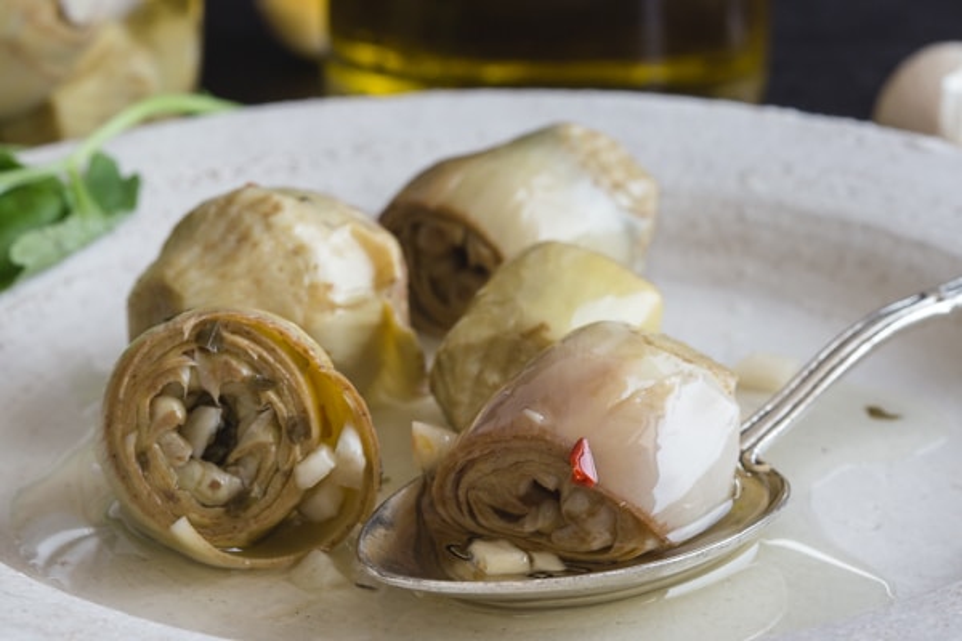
(1) Kindly provide the distance between the sliced artichoke heart @ (626, 455) and the chopped garlic piece @ (765, 372). (in cm)
Solution: 7.0
(2) How far do you reckon the spot at pixel (443, 241) is from the green herb leaf @ (84, 221), in cm?
Solution: 6.8
(3) Okay, the green herb leaf @ (84, 221) versus the sliced artichoke heart @ (626, 455): which one's closer to the camera?
Solution: sliced artichoke heart
(4) Which has the larger distance to the camera, the spot at pixel (722, 88) or the spot at pixel (698, 322)?
Solution: spot at pixel (722, 88)
(5) Find the depth of the chopped garlic piece @ (765, 372). (in cm)
Solution: 38.6
(6) camera to the spot at pixel (443, 241) distance pls
(in cm)
Solution: 39.2
